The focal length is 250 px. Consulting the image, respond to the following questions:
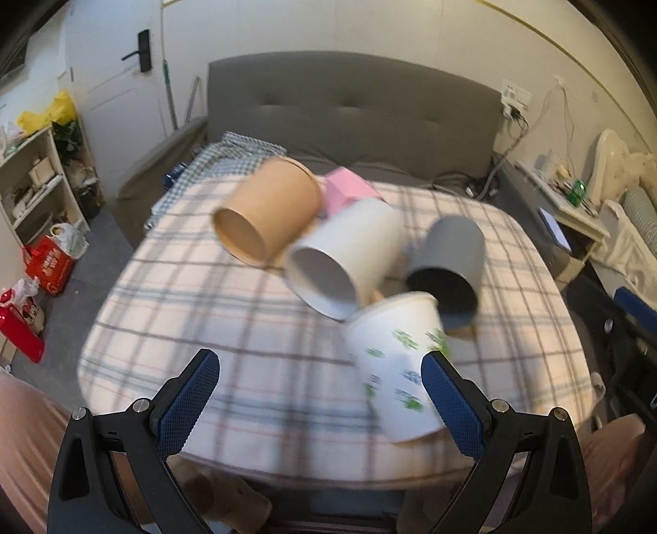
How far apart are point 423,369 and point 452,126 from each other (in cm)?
94.7

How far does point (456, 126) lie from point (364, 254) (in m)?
0.88

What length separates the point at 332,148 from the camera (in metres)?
0.84

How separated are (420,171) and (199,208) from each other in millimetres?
817

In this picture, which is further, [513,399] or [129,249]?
[129,249]

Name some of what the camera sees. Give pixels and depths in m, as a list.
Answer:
- checked tablecloth (254, 341): 0.196 m
- pink box (349, 189): 0.248 m

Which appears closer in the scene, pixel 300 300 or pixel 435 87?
pixel 300 300

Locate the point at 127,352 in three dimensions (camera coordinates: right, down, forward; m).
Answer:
(-0.174, 0.065, 0.175)

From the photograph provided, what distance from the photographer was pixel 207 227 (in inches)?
11.43

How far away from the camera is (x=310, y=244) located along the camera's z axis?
176 millimetres

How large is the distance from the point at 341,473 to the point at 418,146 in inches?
37.65

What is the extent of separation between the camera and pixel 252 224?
19.6 cm

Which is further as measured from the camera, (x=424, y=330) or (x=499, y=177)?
(x=499, y=177)

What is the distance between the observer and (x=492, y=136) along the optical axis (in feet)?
2.21

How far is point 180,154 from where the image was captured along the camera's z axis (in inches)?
29.92

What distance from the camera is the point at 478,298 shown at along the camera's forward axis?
6.35 inches

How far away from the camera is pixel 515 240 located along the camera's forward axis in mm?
313

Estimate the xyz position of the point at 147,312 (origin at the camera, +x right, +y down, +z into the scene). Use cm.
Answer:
(-16.7, 3.1, 20.5)
